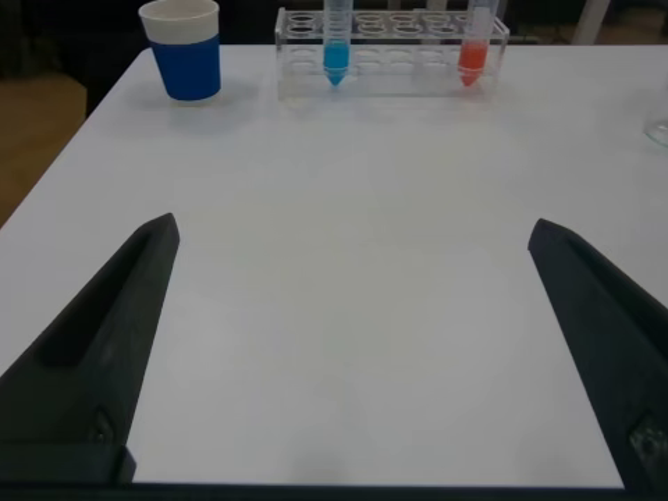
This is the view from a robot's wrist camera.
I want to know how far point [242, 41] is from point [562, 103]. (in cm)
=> 73.9 cm
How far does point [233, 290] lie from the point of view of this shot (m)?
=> 0.294 m
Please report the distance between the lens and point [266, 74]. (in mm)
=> 538 mm
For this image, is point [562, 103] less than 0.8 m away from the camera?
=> yep
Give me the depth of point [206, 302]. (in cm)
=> 28.5 cm
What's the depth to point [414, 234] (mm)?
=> 338 mm
